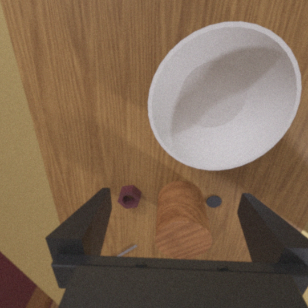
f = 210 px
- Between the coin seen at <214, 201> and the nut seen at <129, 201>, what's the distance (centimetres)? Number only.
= 11
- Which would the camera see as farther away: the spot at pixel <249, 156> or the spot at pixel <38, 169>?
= spot at pixel <38, 169>
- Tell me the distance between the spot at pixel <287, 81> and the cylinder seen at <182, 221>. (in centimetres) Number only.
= 15
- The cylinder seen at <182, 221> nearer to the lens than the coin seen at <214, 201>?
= Yes
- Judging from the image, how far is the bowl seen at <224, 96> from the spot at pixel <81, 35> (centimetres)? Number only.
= 14
